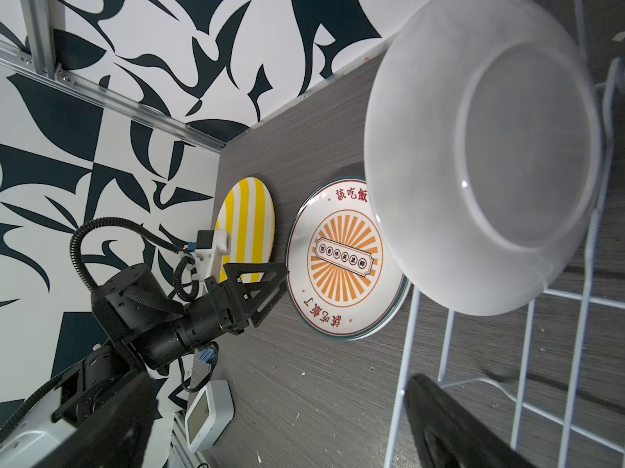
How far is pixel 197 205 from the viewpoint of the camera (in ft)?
2.49

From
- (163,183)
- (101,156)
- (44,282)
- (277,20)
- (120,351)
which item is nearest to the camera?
(120,351)

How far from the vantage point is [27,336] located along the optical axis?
489 mm

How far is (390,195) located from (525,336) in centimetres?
18.7

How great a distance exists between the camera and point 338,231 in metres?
0.39

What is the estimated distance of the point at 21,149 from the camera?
0.49 meters

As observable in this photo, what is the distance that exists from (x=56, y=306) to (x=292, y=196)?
1.873 ft

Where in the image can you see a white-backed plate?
(492, 162)

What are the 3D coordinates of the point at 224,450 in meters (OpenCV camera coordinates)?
(-0.179, 0.410, 0.513)

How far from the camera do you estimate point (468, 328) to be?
0.27 m

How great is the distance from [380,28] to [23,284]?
2.652 ft

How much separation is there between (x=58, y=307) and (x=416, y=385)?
0.75 meters

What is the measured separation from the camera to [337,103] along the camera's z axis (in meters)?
0.45

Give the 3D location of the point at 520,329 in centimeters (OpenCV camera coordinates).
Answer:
(17.3, 7.5, 24.0)

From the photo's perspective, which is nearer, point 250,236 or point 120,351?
point 120,351

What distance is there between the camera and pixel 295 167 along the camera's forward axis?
50.4 cm

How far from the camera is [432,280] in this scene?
15.7 cm

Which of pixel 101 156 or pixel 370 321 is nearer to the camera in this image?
pixel 370 321
